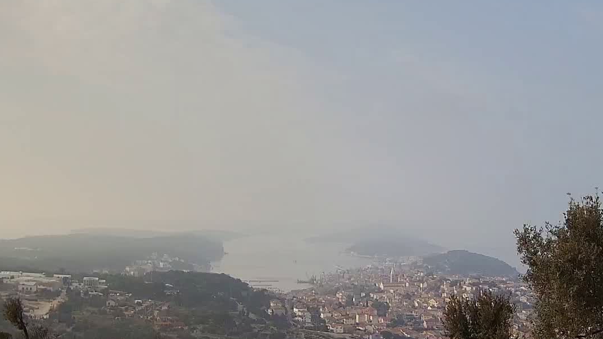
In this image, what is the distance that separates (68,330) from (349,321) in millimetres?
21357

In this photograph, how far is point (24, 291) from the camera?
54.4 metres

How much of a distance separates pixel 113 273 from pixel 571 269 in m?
64.4

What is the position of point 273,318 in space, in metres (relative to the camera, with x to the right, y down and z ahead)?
(-2.22, 12.54, 51.07)

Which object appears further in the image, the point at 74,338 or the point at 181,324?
the point at 181,324

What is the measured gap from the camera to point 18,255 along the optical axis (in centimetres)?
8588

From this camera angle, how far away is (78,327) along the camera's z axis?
43565 mm

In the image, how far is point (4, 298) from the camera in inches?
1801

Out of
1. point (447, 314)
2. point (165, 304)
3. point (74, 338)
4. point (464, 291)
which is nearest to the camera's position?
point (447, 314)

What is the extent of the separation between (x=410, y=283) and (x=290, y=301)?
42.6 feet

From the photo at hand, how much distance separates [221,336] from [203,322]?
4.75 meters

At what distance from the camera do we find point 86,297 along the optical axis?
53662 mm

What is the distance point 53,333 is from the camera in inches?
1292

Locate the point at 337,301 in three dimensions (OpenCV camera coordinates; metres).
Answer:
(3.89, 13.84, 62.95)

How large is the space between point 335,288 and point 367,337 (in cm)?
3143

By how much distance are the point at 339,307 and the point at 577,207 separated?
49872 mm

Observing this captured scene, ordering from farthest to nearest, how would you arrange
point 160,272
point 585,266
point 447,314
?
1. point 160,272
2. point 447,314
3. point 585,266

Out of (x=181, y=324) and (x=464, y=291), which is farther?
(x=181, y=324)

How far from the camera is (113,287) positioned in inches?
2352

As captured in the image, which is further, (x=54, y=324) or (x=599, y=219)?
(x=54, y=324)

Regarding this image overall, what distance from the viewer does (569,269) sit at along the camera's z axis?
10031 millimetres

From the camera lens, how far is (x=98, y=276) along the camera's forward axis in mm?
65461

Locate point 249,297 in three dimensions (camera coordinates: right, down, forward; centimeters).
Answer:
(-486, 1250, 5976)
